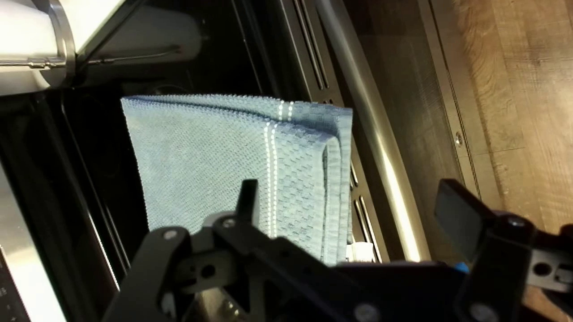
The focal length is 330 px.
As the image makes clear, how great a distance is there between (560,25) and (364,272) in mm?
1123

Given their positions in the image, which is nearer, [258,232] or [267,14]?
[258,232]

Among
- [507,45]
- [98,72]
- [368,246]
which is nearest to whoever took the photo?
[368,246]

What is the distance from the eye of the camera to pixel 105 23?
0.47m

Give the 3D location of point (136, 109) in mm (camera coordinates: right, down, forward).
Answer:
(-200, -68, 433)

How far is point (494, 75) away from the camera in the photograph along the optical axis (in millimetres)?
992

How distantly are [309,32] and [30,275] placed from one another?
0.60 metres

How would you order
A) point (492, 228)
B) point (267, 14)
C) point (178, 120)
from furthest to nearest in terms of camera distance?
point (178, 120) > point (267, 14) > point (492, 228)

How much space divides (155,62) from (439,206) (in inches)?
15.25

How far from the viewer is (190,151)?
403 millimetres

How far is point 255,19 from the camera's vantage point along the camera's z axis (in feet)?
1.02

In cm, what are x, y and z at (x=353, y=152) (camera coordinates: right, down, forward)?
(7.4, -1.1, 37.5)

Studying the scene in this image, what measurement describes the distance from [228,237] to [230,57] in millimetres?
268

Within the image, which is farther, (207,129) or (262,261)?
(207,129)

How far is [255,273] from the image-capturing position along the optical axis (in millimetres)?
93

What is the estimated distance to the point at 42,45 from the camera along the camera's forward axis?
532 millimetres

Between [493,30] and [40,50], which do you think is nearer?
[40,50]

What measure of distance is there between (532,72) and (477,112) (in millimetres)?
172

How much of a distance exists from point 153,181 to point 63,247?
31.8 centimetres

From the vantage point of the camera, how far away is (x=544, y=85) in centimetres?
93.2

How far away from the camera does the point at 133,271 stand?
91 millimetres

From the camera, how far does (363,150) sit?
1.170 feet

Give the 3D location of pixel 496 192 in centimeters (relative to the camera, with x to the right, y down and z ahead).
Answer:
(67.0, 9.9, 106.0)
